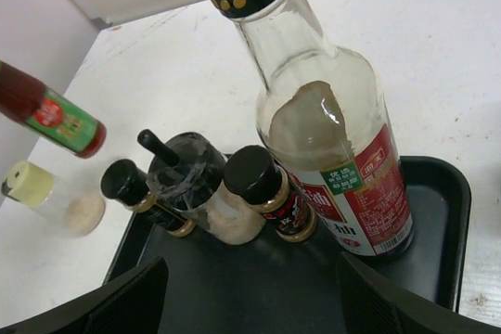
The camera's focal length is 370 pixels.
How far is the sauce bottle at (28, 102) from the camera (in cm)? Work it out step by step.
Actual span ~ 5.0 cm
Opposite edges: (17, 123), (40, 81)
Span in the image = sqrt((40 - 17)**2 + (123 - 81)**2) = 48 px
Distance = focal length * actual span / span in the image = 370 * 5.0 / 48 = 38.5 cm
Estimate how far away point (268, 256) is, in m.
0.35
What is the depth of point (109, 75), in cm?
65.7
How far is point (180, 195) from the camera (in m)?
0.28
